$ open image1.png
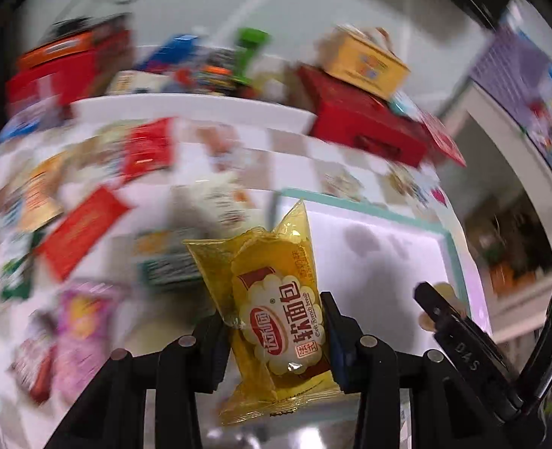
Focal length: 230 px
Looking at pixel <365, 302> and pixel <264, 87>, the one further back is pixel <264, 87>.
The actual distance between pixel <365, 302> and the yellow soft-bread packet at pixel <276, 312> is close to 181mm.
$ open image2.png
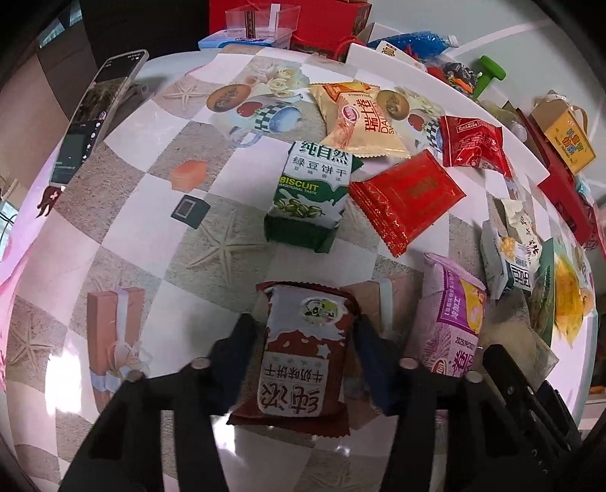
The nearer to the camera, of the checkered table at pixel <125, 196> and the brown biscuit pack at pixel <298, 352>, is the brown biscuit pack.
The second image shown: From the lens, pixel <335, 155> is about 142mm away.
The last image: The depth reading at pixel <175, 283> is 128mm.
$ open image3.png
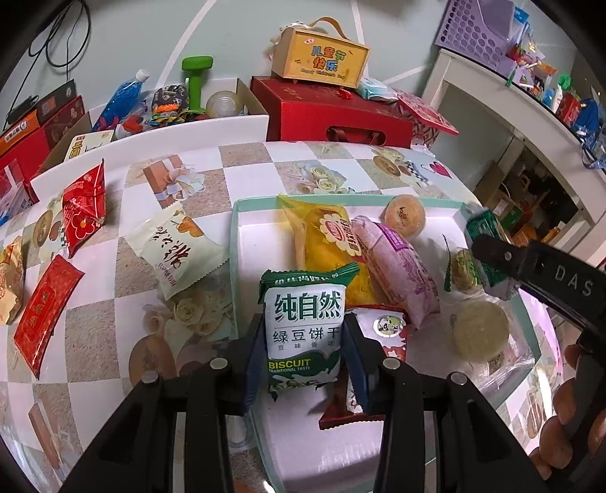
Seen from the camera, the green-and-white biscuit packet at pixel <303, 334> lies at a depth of 111mm.
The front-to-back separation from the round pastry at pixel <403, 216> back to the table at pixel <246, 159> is 43mm.
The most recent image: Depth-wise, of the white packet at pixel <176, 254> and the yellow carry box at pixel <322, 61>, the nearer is the white packet.
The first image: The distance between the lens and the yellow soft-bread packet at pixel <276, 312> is 92mm.
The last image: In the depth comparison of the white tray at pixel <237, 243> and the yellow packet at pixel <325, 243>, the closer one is the yellow packet.
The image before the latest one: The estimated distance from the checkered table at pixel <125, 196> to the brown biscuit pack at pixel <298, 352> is 165mm.
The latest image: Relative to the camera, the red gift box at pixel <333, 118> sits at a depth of 373mm.
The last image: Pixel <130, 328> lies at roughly 137mm from the camera.
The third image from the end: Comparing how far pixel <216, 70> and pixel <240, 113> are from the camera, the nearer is pixel <240, 113>.
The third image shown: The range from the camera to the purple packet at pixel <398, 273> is 153mm.
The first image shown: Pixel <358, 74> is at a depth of 472mm.
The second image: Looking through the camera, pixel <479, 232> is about 173mm away.
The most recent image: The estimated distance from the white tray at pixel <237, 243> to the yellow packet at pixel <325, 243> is 70mm.
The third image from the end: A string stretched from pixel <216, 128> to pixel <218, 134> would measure 14mm.
